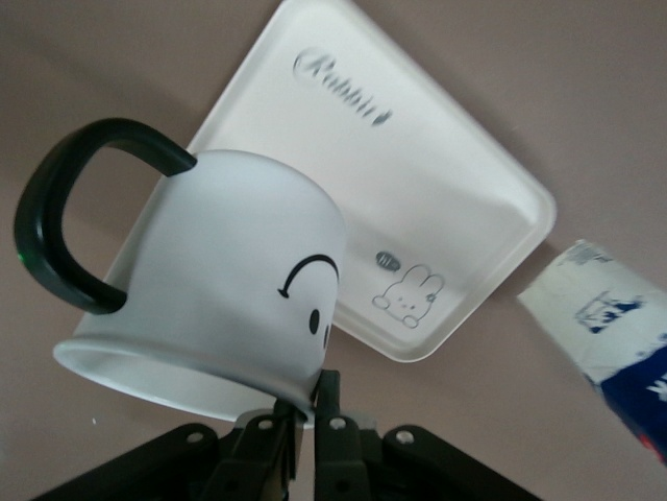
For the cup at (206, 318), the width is 10 cm.
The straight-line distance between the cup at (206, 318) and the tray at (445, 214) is 30 cm.
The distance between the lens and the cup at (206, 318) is 11 cm.
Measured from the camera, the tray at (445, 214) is 37 cm away.
